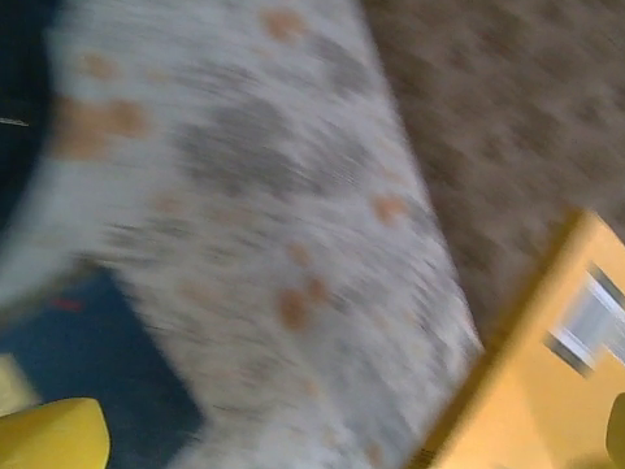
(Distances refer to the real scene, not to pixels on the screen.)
### How far do you reckon the spot at pixel <164, 105> is from the spot at pixel <623, 30>?
About 54.8 cm

### What distance is the spot at pixel <425, 76> from the camera at?
About 74.2 cm

### Let me know the depth of the spot at pixel <373, 26>.
About 77.1 cm

### Tell me the distance between the spot at pixel <359, 320> and the spot at pixel <433, 174>.
About 34.1 cm

### How far does the spot at pixel <359, 320> lie from the point of view of this shot?
About 51.4 cm

### Which is at less depth: the spot at pixel <584, 422> or the spot at pixel <623, 30>?
The spot at pixel <584, 422>

### Looking at this photo, what's the depth of the spot at pixel <164, 105>?
About 39.9 cm

### Give me the depth of the spot at pixel <433, 174>.
About 76.9 cm

